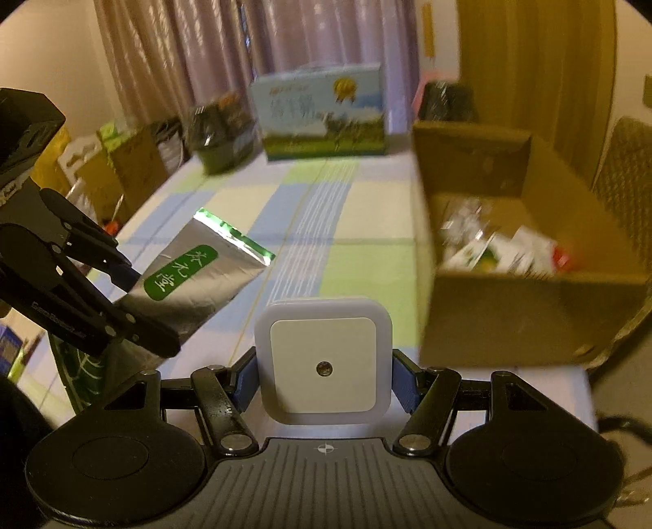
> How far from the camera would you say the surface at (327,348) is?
11.7cm.
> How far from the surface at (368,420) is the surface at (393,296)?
23.4cm.
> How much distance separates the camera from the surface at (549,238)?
35.1cm.
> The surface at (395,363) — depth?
11.8cm.
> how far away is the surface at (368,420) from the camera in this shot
12.0cm.
